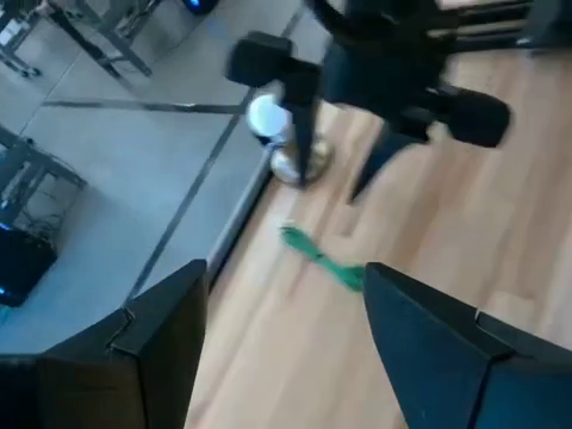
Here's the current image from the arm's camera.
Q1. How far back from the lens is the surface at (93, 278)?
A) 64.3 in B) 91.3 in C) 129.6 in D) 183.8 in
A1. B

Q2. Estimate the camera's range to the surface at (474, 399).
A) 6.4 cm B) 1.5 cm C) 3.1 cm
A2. A

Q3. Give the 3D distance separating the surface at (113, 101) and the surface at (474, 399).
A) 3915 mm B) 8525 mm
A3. A

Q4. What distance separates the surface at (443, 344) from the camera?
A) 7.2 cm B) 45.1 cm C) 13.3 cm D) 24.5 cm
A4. A

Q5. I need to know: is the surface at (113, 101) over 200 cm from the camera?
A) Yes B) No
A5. A

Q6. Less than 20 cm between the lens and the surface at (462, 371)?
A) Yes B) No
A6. A

